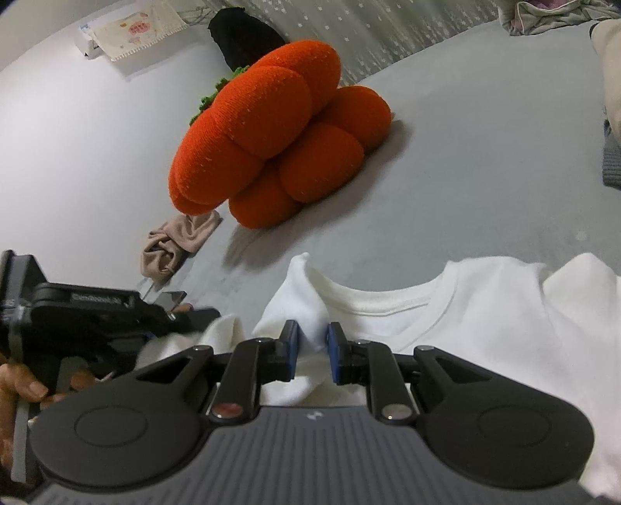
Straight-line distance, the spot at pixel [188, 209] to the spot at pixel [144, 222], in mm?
About 1232 millimetres.
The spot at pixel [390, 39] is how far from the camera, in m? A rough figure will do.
Roughly 1.40 metres.
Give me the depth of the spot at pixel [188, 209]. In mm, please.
Somewhere near 394 millimetres.
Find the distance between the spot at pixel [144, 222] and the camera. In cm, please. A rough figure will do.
138 centimetres or so.
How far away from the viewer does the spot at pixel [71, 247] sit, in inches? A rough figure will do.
About 43 inches.
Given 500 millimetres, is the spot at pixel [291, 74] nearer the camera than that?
Yes
